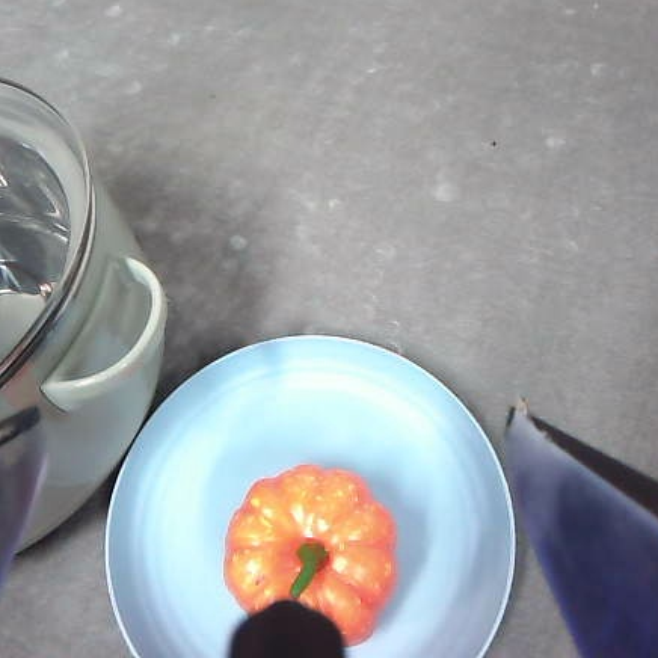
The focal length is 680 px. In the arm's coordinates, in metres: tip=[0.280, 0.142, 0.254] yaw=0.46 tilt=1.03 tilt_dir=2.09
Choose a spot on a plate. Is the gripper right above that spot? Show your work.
Plate: pixel (385, 403)
Where the gripper would land: (321, 655)
Error right in the image ≈ 0.040 m
Error up in the image ≈ 0.122 m
Image right, in the arm's axes = (cos(yaw), sin(yaw)) = (cos(0.46), sin(0.46)) = (0.896, 0.444)
Image up, in the arm's axes = (-sin(yaw), cos(yaw)) = (-0.444, 0.896)
Move = error right × image right + error up × image up = 0.040 × (0.896, 0.444) + 0.122 × (-0.444, 0.896) = (-0.018, 0.127) m
New position = tip + move = (0.280, 0.142) + (-0.018, 0.127) = (0.262, 0.269) m
Distance to move = √((-0.018)² + 0.127²) = 0.128 m
Lined up (within 0.02 m)? 0.128 ≥ 0.02, so no
